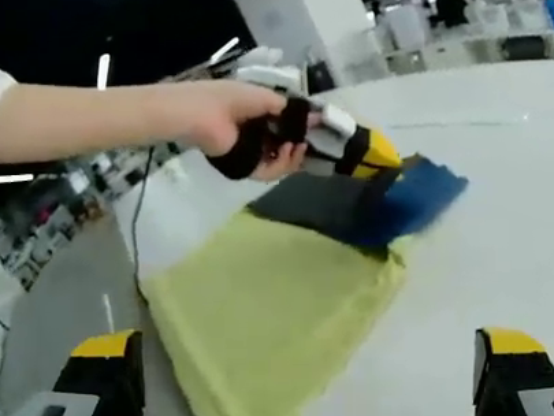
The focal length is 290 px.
**Question:** In the actual world, the garment at (271, 315) is how far from point (517, 307)?
A: 22.2 cm B: 41.9 cm
**Answer:** A: 22.2 cm

**Question:** how far away is point (134, 253) from point (438, 49)
A: 251.4 cm B: 142.1 cm C: 80.3 cm
**Answer:** A: 251.4 cm

**Question:** How distant is point (259, 359) from point (424, 256)?
A: 38.3 cm B: 17.9 cm
**Answer:** B: 17.9 cm

